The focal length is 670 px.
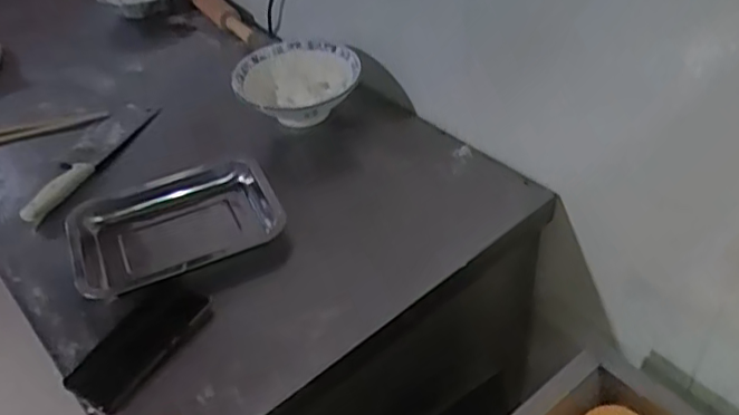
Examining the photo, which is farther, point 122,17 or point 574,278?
point 122,17

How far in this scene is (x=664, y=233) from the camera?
0.886 metres

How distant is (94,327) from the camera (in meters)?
0.736

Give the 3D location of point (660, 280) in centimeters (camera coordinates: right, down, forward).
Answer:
(38.7, 9.7, 89.5)

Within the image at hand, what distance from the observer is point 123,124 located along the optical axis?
105.0cm

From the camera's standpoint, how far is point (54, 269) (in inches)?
31.44

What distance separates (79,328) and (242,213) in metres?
0.237

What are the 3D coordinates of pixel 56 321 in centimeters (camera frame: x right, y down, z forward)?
(-34.9, 12.8, 74.9)

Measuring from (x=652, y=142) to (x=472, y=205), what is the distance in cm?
24.4

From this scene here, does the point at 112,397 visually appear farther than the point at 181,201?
No

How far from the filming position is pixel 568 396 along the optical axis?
78.2 centimetres

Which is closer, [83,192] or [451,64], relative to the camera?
[83,192]

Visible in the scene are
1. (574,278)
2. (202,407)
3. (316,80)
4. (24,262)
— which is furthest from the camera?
(316,80)

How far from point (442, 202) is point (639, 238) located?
27.1 centimetres

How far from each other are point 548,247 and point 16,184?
732 mm

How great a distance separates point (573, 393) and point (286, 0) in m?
0.815

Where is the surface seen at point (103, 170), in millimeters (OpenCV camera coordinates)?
(-358, -50, 905)

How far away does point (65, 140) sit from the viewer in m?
1.006

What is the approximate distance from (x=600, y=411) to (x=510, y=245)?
0.223 m

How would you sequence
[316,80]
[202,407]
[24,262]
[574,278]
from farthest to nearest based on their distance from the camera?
1. [316,80]
2. [574,278]
3. [24,262]
4. [202,407]

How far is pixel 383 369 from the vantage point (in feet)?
2.528

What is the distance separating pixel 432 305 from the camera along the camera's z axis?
30.86 inches

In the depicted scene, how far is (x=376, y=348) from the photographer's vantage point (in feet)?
2.434
